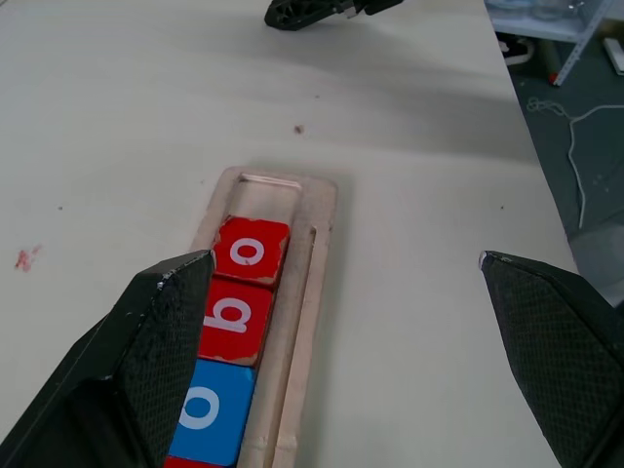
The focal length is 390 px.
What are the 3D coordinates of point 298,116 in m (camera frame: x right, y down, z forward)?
(-0.008, -0.071, 0.227)

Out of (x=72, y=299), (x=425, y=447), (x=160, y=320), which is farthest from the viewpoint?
(x=72, y=299)

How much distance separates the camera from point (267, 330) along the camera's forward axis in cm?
15.0

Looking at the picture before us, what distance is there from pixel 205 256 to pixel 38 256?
0.115 m

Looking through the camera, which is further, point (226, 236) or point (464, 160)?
point (464, 160)

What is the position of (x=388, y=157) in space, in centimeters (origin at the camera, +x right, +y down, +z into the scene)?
(4.2, -4.3, 21.3)

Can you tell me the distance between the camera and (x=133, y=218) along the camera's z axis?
0.591 ft

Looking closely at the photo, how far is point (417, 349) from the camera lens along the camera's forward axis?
0.155 m

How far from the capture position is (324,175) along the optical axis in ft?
0.663

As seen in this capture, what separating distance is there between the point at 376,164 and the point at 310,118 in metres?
0.050

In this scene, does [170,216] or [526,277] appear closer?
[526,277]

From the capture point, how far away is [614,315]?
66mm

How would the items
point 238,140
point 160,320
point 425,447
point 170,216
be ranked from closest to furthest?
1. point 160,320
2. point 425,447
3. point 170,216
4. point 238,140

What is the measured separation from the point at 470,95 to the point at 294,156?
13.1 centimetres

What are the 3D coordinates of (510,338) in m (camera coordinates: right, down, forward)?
(0.046, 0.024, 0.088)

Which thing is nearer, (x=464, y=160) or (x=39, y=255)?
(x=39, y=255)

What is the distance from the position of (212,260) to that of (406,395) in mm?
93

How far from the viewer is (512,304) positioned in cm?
8.7

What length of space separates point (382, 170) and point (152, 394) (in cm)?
16.8

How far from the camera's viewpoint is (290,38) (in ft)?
0.894

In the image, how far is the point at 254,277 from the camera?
0.157m

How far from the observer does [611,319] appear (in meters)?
0.065

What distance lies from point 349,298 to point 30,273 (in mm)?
135
